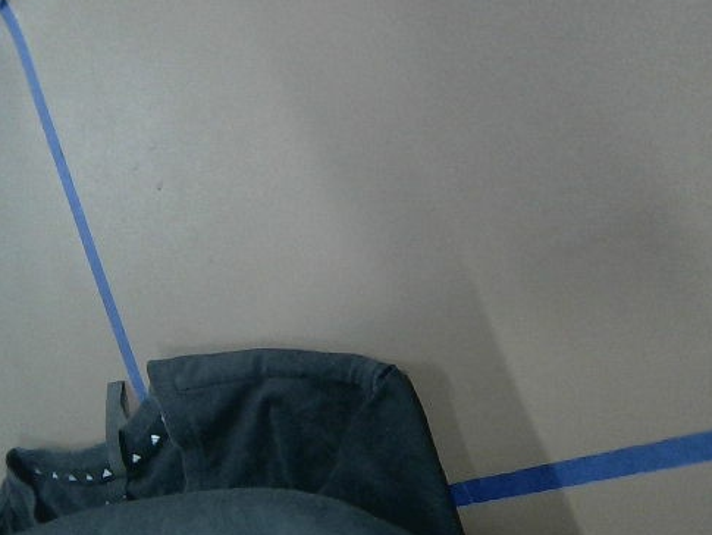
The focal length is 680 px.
> Is the point at (259, 2) nearer than 71 centimeters to the camera or not? Yes or no?
Yes.
> Can you tell if the point at (0, 406) is closer to the camera than the point at (604, 374)? Yes or no?
No.
> Work out which of the point at (670, 496) and the point at (435, 494) is closer to the camera.
The point at (670, 496).
> How far back from the lens is the point at (137, 28)?
35.3 centimeters.
